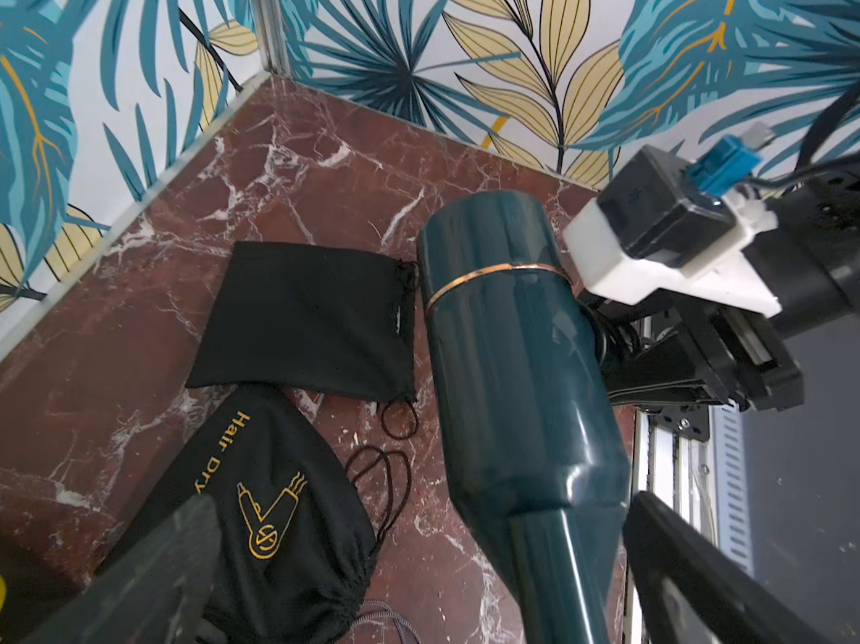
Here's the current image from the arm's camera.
the flat black pouch - width	9.6 inches
the flat black pouch camera distance	19.9 inches
closer: the gold dryer logo or the barrel	the barrel
